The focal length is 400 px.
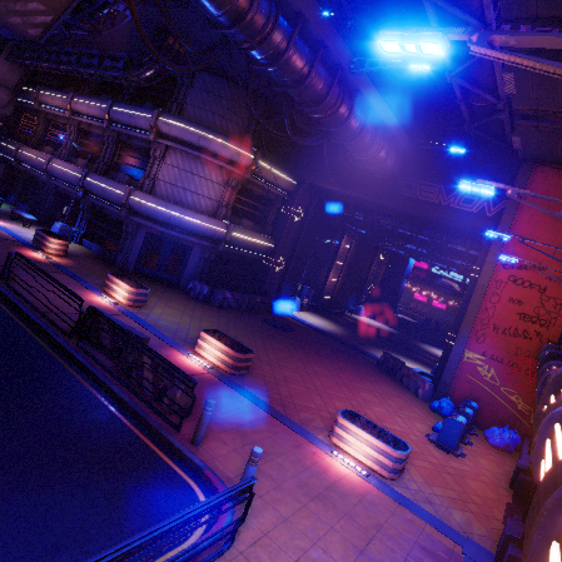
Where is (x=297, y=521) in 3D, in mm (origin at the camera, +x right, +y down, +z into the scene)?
(365, 4715, 8346)

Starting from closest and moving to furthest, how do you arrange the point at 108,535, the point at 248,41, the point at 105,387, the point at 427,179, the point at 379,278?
the point at 108,535, the point at 105,387, the point at 248,41, the point at 427,179, the point at 379,278

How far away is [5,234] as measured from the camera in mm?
22768

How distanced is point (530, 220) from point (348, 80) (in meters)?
10.6

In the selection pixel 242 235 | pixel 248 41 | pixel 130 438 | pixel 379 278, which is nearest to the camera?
pixel 130 438

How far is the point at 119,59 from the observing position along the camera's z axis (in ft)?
70.2

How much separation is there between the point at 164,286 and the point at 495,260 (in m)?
17.9

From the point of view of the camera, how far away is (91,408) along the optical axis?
10.1 meters

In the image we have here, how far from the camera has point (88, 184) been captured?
2553 centimetres

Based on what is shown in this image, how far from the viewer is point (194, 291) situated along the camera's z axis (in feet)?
78.4

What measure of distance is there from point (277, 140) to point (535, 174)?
15732mm

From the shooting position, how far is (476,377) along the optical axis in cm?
1847

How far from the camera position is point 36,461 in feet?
26.1

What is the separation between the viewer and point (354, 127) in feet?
58.7

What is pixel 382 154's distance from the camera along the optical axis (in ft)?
68.4

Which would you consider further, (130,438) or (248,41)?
(248,41)

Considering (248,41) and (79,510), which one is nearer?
(79,510)

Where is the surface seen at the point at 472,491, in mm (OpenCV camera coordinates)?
(5766, 6230, 12074)

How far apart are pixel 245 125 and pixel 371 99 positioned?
885 cm

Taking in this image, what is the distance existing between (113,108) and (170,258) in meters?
10.2

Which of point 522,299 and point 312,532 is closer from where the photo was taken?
point 312,532

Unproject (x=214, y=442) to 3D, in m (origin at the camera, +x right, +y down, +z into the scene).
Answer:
(-1.53, 3.80, 10.08)

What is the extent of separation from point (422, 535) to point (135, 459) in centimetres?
649
